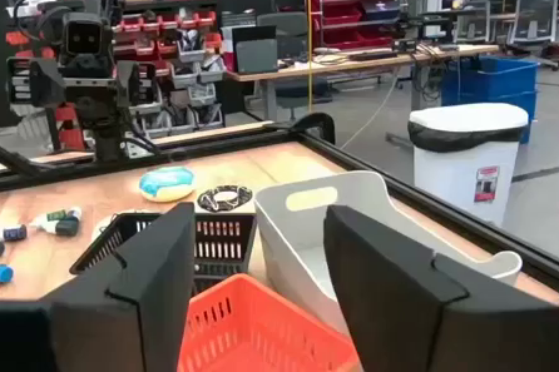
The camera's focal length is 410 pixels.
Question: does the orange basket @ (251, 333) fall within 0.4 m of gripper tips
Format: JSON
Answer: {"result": true}

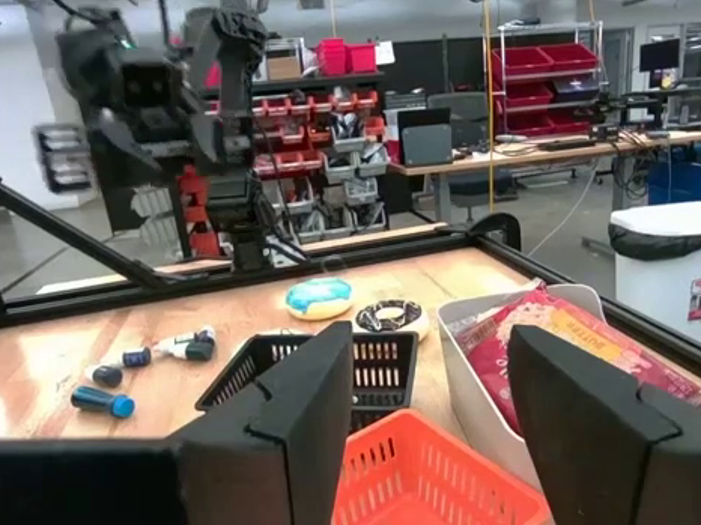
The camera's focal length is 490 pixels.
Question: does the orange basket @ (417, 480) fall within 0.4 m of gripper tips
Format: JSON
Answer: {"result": true}

